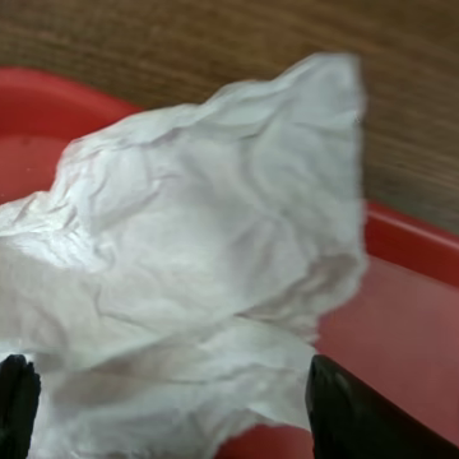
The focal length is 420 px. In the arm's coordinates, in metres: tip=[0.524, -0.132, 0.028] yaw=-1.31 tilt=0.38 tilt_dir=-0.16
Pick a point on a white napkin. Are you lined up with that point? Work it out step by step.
White napkin: at (153, 276)
Spot straight below the gripper: (156, 339)
Error right in the image ≈ -0.001 m
Error up in the image ≈ 0.018 m
Image right, in the arm's axes = (cos(yaw), sin(yaw)) = (cos(-1.31), sin(-1.31)) = (0.258, -0.966)
Image up, in the arm's axes = (-sin(yaw), cos(yaw)) = (0.966, 0.258)
Move = error right × image right + error up × image up = -0.001 × (0.258, -0.966) + 0.018 × (0.966, 0.258) = (0.017, 0.006) m
Target = tip + move = (0.524, -0.132) + (0.017, 0.006) = (0.541, -0.126) m
Length of the move = √(0.017² + 0.006²) = 0.018 m
Lined up (within 0.02 m)? 0.018 < 0.02, so yes
